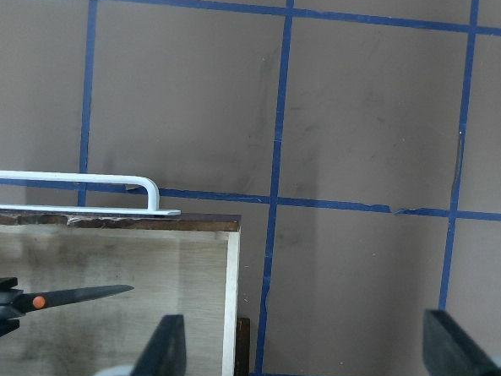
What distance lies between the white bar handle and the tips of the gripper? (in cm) 29.1 centimeters
